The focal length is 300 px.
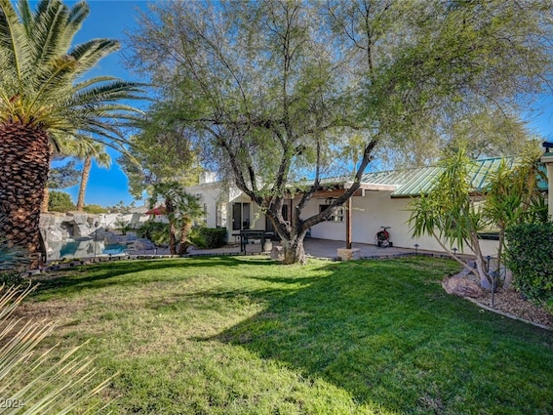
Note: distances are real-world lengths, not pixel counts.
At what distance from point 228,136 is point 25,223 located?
623 cm

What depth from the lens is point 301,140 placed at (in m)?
9.07

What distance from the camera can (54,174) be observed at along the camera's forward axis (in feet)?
72.5

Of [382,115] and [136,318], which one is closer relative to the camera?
[136,318]

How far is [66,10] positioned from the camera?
25.1 ft

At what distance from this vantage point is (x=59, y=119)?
29.7 ft

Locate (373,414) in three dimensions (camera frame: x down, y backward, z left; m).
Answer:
(2.06, -2.95, -0.96)

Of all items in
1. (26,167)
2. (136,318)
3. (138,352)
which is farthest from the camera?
(26,167)

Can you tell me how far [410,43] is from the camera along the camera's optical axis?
6939mm

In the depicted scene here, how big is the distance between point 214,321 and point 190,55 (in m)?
6.61

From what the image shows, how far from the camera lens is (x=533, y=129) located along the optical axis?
7.35 meters

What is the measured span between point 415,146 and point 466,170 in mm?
1996

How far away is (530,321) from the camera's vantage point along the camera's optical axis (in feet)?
17.0

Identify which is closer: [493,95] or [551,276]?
[551,276]

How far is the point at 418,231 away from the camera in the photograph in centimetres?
757

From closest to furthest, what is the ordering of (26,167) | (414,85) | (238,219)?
(414,85), (26,167), (238,219)

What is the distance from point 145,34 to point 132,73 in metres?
1.58

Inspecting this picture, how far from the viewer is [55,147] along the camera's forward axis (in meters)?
14.0

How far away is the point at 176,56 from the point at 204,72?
103 cm

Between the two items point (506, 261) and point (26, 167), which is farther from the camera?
point (26, 167)

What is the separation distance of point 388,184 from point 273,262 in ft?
25.6

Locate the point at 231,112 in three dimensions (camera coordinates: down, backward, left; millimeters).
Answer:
(-2506, -7926, 1182)

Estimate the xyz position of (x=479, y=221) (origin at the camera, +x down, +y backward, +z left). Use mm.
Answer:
(323, -6954, -4796)
